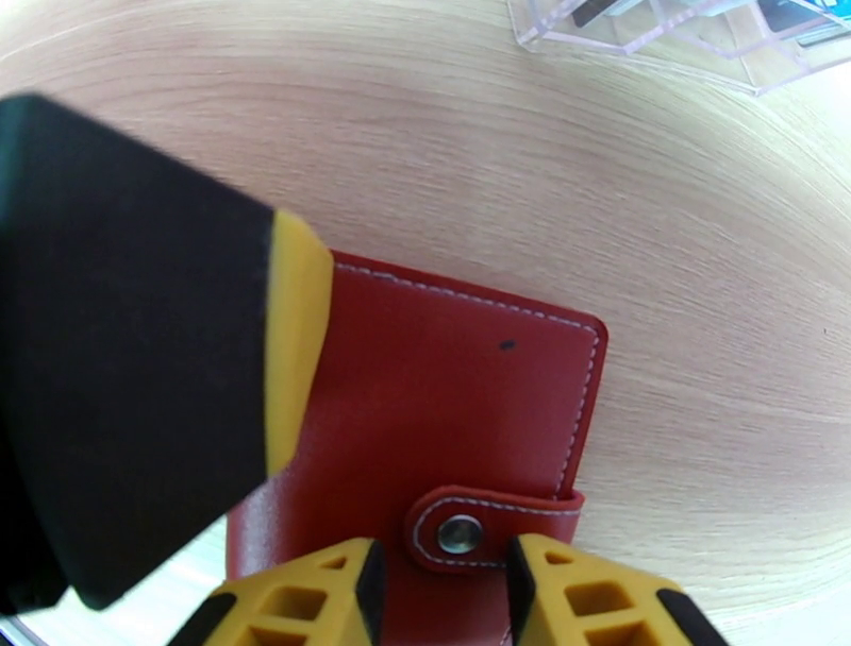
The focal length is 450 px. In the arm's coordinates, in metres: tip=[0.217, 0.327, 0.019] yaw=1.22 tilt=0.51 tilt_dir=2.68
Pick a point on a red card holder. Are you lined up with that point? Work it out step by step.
Red card holder: pixel (453, 395)
Where the gripper would land: (450, 556)
Gap right in the picture ≈ 0.001 m
Gap up in the picture ≈ 0.036 m
Picture right, in the arm's axes = (cos(yaw), sin(yaw)) = (cos(1.22), sin(1.22)) = (0.344, 0.939)
Picture up, in the arm's axes = (-sin(yaw), cos(yaw)) = (-0.939, 0.344)
Move = gap right * picture right + gap up * picture up = 0.001 * (0.344, 0.939) + 0.036 * (-0.939, 0.344) = (-0.033, 0.013) m
Goal = tip + move = (0.217, 0.327) + (-0.033, 0.013) = (0.184, 0.340) m
Distance to move = sqrt((-0.033)^2 + 0.013^2) = 0.035 m
Lined up (within 0.02 m)? 0.035 >= 0.02, so no
